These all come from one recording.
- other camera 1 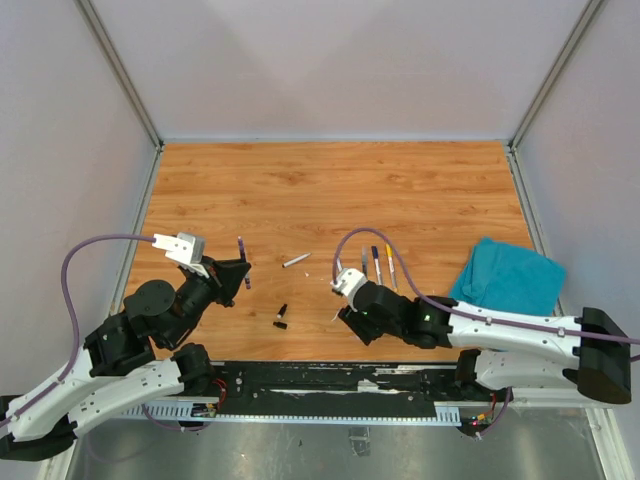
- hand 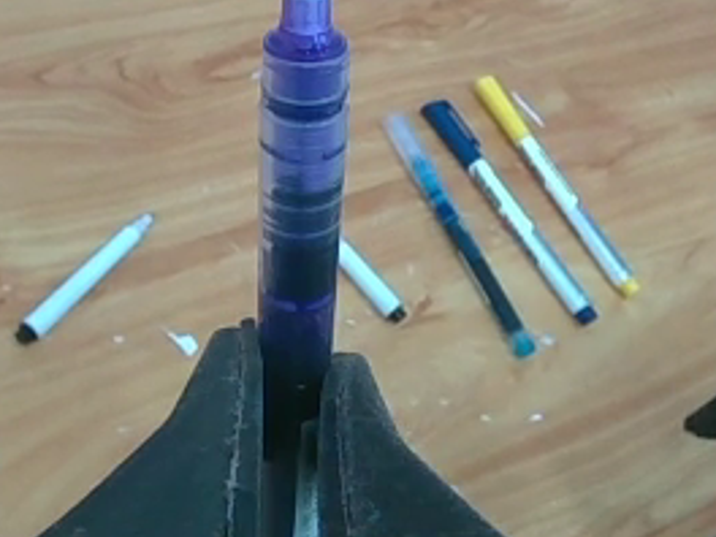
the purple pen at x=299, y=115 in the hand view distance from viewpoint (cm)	11.2
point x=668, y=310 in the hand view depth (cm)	55.9
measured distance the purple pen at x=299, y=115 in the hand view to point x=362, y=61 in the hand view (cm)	46.6
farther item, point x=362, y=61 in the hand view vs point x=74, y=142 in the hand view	point x=362, y=61 in the hand view
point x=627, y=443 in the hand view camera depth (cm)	50.8
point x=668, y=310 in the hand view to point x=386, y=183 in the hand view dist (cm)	16.2
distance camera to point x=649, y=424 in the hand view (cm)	51.8
